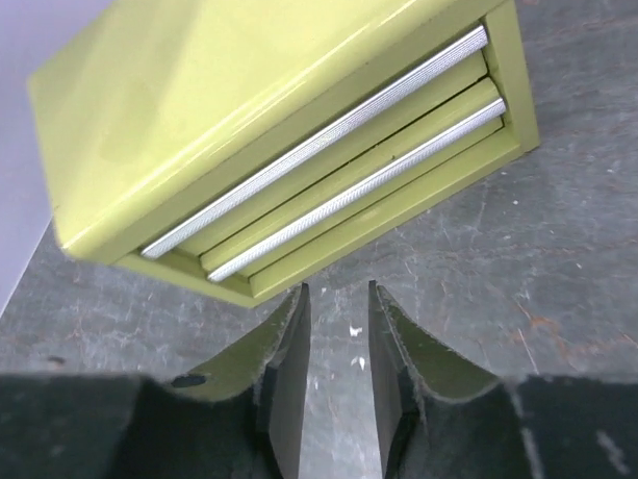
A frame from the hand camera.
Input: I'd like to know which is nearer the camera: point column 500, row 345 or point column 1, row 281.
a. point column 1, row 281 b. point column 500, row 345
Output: b
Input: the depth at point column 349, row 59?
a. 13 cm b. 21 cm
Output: b
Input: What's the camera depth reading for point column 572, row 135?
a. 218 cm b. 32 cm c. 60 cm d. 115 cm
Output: b
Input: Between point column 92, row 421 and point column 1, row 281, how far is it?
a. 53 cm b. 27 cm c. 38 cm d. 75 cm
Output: d
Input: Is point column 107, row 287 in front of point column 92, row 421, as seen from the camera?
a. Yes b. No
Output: b
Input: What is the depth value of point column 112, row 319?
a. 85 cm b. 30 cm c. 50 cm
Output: c
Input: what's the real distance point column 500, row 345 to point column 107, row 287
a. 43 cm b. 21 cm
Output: a
